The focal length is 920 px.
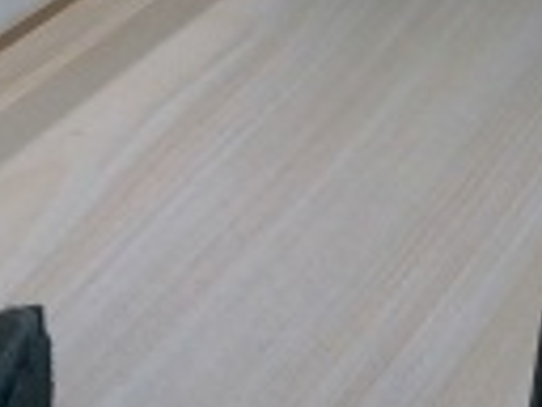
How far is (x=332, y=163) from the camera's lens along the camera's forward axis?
224 mm

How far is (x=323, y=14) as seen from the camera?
26.4 centimetres

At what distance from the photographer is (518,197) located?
0.221m

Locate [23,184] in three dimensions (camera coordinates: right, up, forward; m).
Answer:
(-0.057, 0.004, 0.210)

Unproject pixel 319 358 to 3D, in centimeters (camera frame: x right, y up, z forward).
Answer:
(1.0, -3.1, 18.4)

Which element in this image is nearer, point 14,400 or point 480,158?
point 14,400

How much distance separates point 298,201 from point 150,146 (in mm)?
38

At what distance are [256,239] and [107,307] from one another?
0.037m

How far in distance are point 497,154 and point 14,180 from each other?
11.6 centimetres

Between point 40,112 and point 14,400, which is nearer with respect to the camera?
point 14,400

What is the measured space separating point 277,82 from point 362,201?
0.147ft

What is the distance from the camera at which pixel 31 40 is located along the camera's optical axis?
9.68 inches

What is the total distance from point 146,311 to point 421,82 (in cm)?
10.2

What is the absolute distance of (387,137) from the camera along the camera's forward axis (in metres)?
0.232

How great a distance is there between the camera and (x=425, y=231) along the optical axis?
21.1 centimetres

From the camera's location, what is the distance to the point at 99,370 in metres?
0.177

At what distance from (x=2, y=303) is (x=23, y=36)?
0.290 ft

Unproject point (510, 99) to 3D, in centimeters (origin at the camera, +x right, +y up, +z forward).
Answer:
(6.1, 2.6, 24.6)

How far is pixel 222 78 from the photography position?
0.242m

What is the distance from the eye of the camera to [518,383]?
7.27 inches
